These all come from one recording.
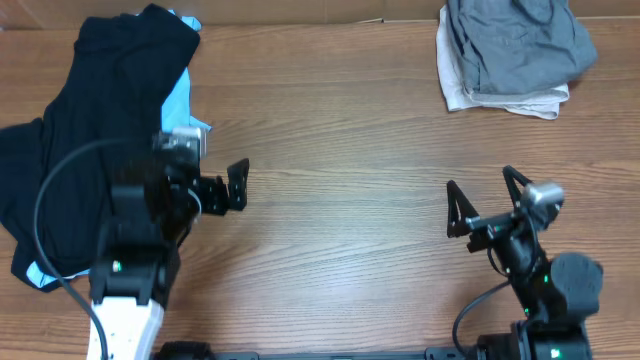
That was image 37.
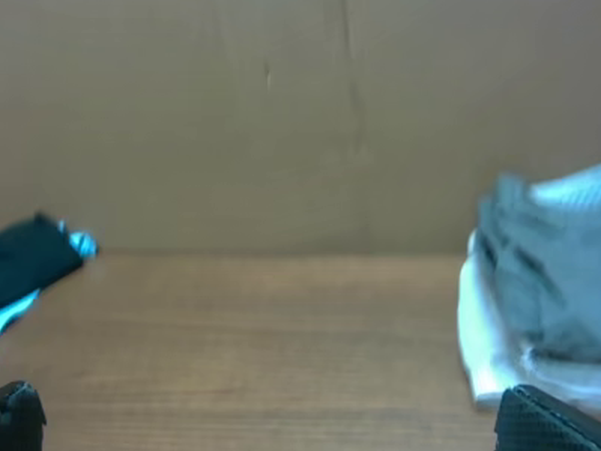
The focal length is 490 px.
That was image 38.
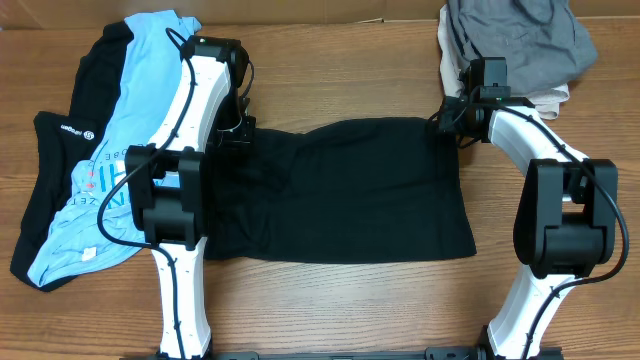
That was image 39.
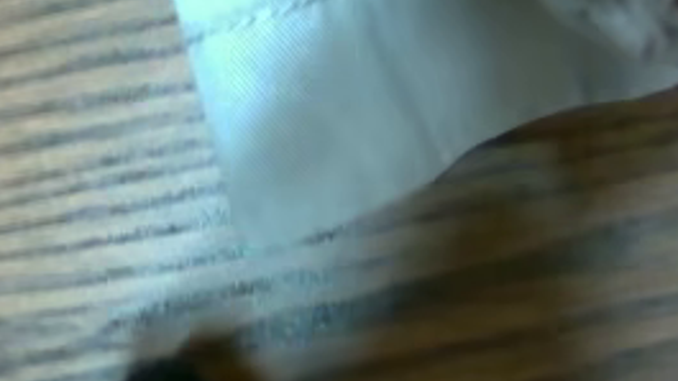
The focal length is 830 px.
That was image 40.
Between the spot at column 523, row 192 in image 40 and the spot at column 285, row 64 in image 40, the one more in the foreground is the spot at column 285, row 64 in image 40.
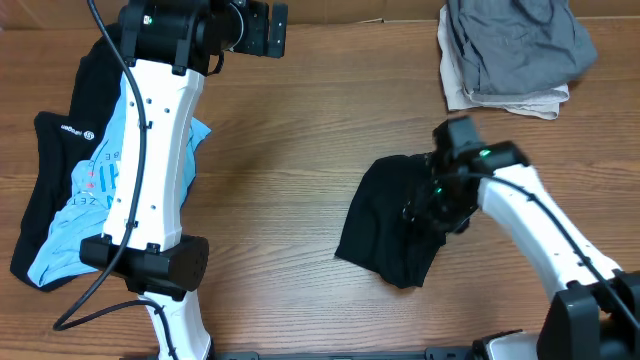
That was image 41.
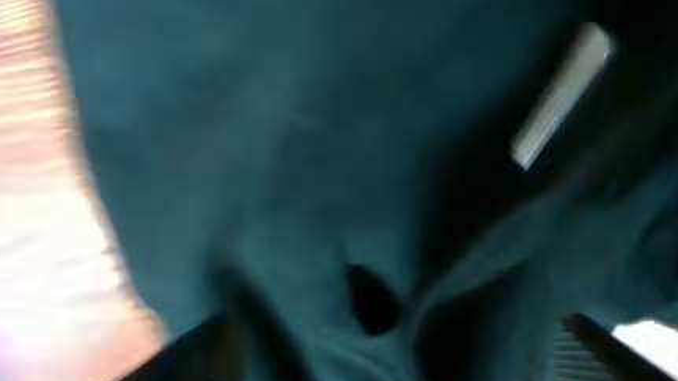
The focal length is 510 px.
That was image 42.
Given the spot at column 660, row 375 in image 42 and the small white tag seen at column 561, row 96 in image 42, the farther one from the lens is the small white tag seen at column 561, row 96 in image 42.
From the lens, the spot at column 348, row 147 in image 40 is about 3.8 in away.
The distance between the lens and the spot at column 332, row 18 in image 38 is 21.7 in.
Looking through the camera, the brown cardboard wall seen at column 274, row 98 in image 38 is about 23.9 in away.
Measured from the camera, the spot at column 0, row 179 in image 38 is 30.0 in away.
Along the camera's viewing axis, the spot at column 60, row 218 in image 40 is 4.7 in out.
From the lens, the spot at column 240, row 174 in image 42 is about 7.9 in away.
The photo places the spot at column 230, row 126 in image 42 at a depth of 7.5 in.
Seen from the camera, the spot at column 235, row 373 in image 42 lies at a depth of 3.8 in.
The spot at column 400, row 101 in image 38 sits 22.9 in from the camera.
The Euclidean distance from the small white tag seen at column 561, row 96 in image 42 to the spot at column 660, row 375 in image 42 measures 3.5 in.
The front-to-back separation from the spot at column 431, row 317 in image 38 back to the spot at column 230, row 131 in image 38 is 4.1 in.
